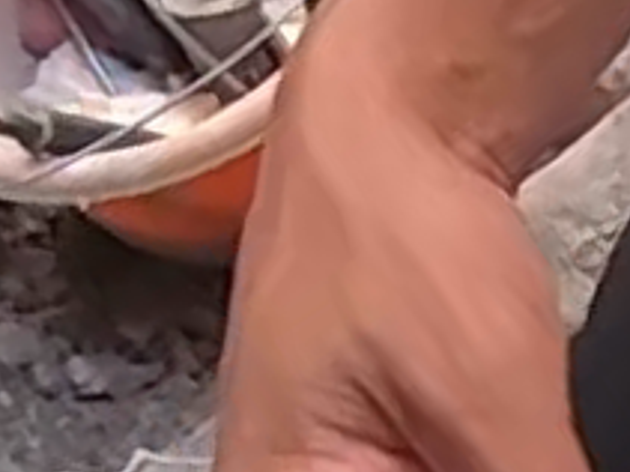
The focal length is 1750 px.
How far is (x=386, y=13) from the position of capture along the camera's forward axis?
337 mm

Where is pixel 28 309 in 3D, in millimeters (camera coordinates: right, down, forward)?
(-127, 34, 811)

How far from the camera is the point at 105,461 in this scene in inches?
29.68

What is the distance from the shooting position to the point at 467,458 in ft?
0.911

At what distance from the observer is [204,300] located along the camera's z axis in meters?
0.809

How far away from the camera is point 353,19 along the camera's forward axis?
1.093 ft

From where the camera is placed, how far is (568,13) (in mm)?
367

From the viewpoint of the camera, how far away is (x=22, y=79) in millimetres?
822

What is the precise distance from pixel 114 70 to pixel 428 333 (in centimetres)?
53.9

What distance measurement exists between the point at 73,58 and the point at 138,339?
129 mm

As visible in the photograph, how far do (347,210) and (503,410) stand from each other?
1.93 inches

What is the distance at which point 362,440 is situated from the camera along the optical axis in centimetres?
29.1

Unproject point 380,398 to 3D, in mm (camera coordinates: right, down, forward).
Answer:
(11, 27, 291)

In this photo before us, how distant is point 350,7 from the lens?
0.334 meters

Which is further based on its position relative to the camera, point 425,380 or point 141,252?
point 141,252

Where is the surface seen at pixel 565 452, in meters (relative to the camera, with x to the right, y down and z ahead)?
(0.040, 0.035, 0.278)

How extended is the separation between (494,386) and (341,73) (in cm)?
7.5

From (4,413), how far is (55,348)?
4.1 centimetres
